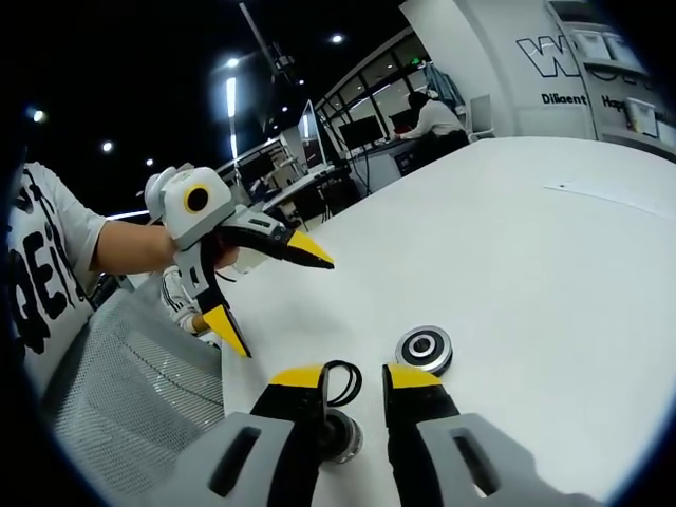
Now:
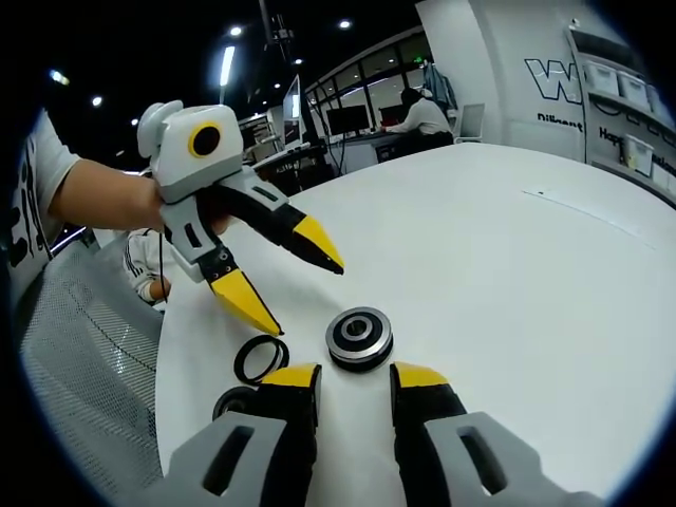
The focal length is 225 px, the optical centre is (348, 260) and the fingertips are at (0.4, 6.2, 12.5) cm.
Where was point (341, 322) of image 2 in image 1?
[408, 340]
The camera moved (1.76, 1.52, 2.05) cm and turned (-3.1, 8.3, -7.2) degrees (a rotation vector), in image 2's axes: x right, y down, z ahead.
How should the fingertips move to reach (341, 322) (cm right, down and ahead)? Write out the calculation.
In image 1: (408, 340)
Lens distortion: too large to triangulate
Estimated depth ≈ 14.2 cm
Right of the camera = (x - centre x) * depth / focal length = (341 - 348) * 14.2 / 225 = -0.4 cm
Down from the camera = (y - centre y) * depth / focal length = (322 - 260) * 14.2 / 225 = 3.9 cm
From the fingertips = (right, down, depth) - fingertips = (-0.4, 3.9, 14.2) - (0.4, 6.2, 12.5) = (-0.8, -2.3, 1.7) cm
If I closed now, would that point be between the fingertips? no
